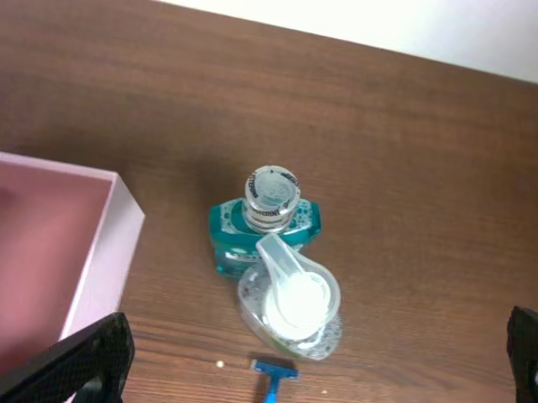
the soap box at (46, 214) lateral displacement from the fingertips: Left: 0.247 m
the soap box along-axis offset from fingertips: 0.231 m
the bottle at (288, 290) lateral position vs fingertips: Left: 0.010 m
